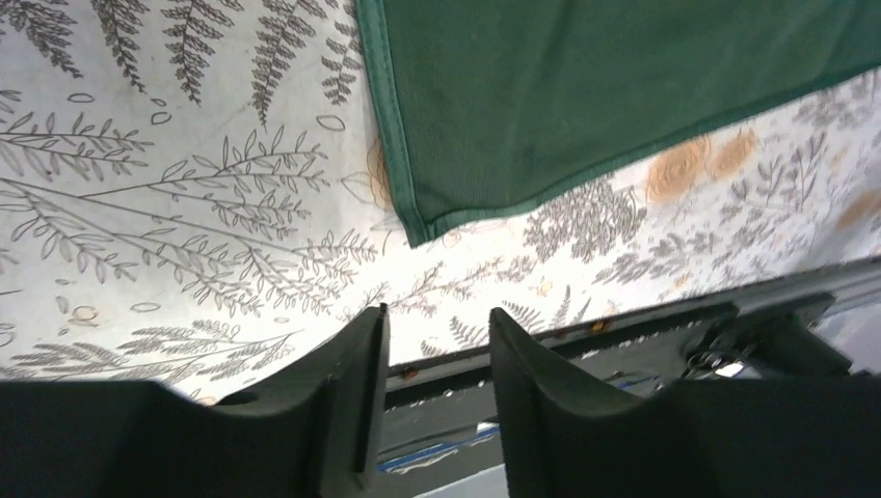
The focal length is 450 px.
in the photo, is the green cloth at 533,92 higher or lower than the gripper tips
higher
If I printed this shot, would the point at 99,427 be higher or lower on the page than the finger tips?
lower
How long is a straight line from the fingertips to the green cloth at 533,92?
8.7 centimetres
